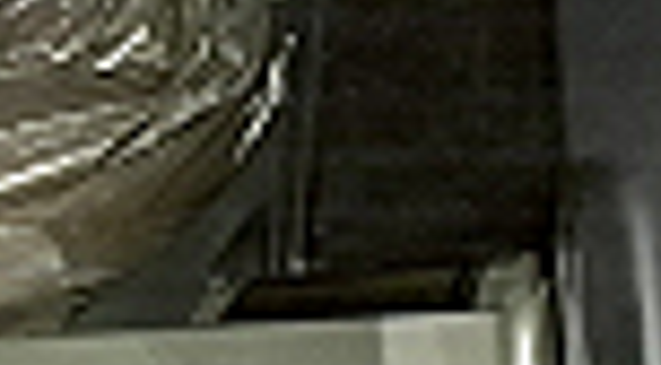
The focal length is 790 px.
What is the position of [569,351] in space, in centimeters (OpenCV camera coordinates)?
(10.4, 7.4, 33.0)

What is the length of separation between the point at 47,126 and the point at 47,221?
1.41 inches

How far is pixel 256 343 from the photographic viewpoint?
19.4 cm

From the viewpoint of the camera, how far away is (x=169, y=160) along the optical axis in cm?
33.0

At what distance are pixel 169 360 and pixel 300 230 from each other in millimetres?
307

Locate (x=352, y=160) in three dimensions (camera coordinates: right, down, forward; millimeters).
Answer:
(13, -12, 452)

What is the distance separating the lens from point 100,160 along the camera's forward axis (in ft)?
0.966

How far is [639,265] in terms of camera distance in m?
0.353

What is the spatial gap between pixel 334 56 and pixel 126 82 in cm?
22.6

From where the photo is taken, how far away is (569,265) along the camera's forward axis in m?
0.346

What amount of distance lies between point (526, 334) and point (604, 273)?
71 millimetres

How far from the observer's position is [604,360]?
1.150ft

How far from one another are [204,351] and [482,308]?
164 millimetres

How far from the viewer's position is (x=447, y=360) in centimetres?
26.9

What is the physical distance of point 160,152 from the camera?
32.1 cm

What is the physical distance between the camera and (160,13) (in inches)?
11.70

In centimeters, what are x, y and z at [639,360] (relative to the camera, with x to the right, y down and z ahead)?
(14.2, 8.3, 34.5)

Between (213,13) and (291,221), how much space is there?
172mm
